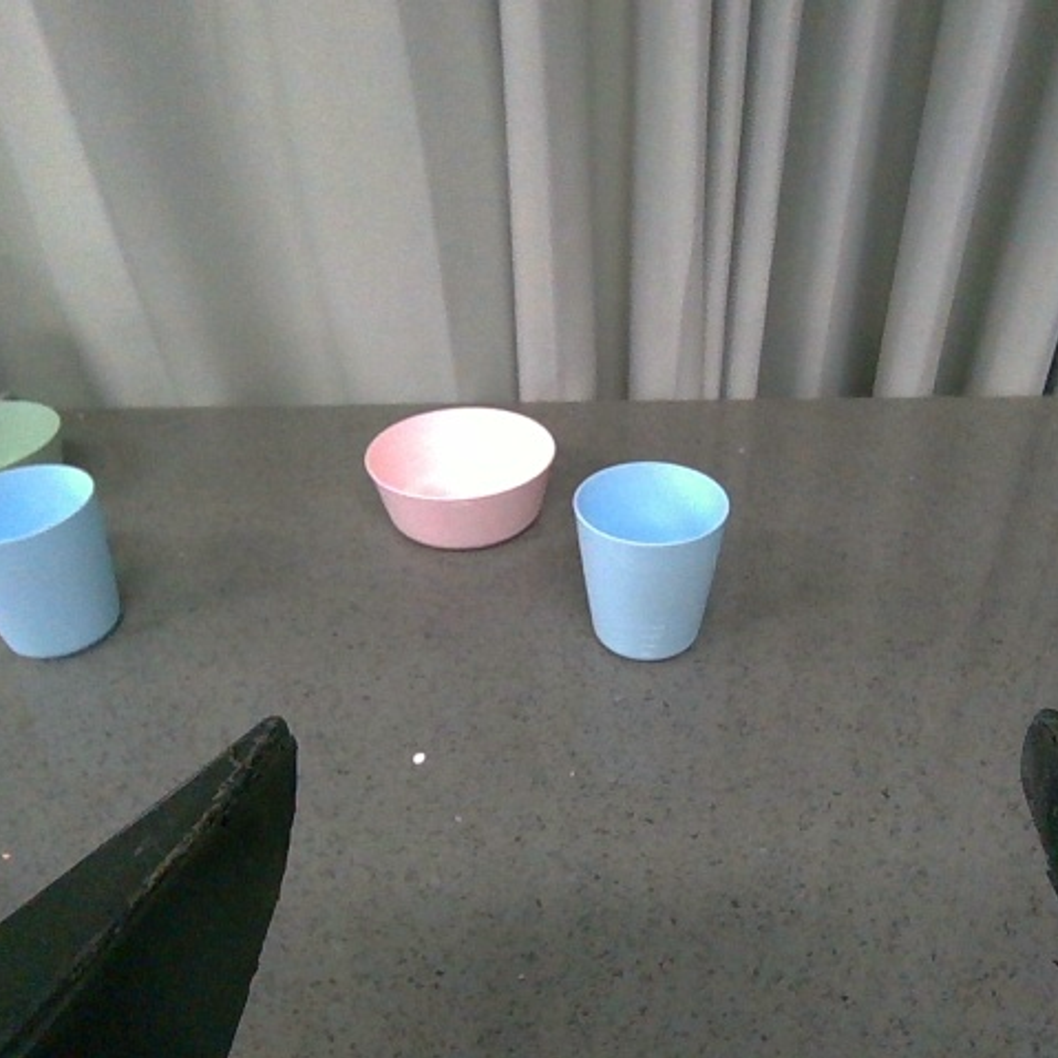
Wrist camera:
Operator: Teleop here, how wide is the cup located at (650, 517) so I can set the jaws?
Robot: 63 millimeters
Operator: What's the biggest dimension of the cup located at (650, 517)?
Robot: 103 millimeters
Operator: Depth of the cup located at (650, 517) from the viewer?
Robot: 474 millimeters
